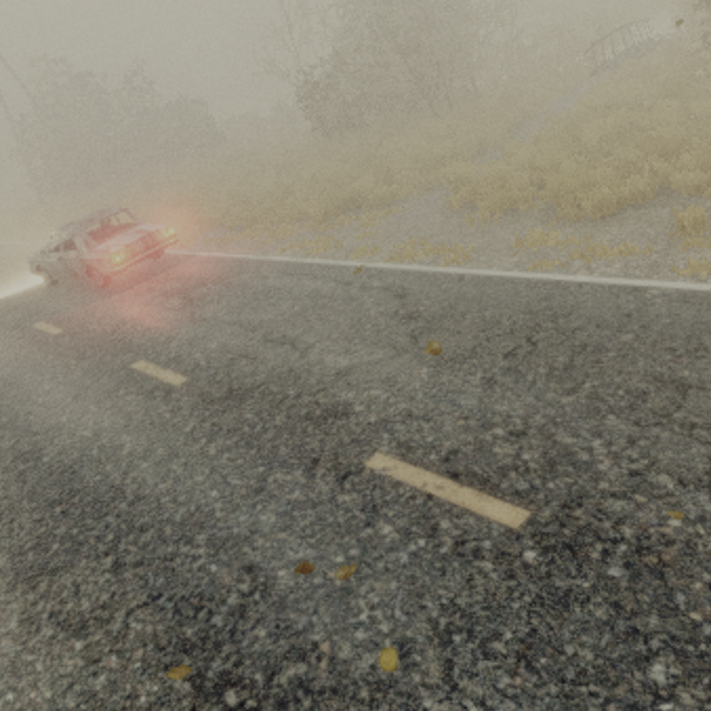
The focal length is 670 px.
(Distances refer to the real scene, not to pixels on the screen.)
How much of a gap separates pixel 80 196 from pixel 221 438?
1195 inches

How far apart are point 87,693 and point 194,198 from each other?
16.5 m

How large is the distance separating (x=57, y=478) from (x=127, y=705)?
3410 millimetres

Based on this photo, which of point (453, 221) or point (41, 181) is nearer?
point (453, 221)

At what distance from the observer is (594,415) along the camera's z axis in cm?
543

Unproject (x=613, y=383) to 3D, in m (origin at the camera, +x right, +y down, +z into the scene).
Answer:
(2.10, 0.18, 5.73)

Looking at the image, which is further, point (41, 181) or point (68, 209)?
point (41, 181)

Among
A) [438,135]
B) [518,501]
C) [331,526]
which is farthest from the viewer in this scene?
[438,135]

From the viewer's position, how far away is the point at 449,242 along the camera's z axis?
35.4ft

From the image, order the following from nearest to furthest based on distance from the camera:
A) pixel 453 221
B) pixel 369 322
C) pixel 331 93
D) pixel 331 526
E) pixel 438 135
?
1. pixel 331 526
2. pixel 369 322
3. pixel 453 221
4. pixel 438 135
5. pixel 331 93

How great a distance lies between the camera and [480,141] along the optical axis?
16.8 meters

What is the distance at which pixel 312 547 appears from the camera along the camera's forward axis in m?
5.11

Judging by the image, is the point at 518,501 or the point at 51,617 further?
the point at 51,617

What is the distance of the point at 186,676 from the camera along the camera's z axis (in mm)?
4515

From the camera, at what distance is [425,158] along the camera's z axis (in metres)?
16.0

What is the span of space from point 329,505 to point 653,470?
2.33 m

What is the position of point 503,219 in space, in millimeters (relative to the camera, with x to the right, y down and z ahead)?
(2424, -2289, 10954)

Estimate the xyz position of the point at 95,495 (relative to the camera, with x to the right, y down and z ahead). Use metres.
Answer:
(-2.53, 1.30, 6.73)

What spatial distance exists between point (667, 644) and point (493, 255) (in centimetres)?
669

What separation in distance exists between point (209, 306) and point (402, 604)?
735 centimetres

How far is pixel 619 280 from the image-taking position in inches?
295

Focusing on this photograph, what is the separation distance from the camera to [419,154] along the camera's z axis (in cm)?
1710

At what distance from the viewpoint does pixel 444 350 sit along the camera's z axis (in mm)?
7116
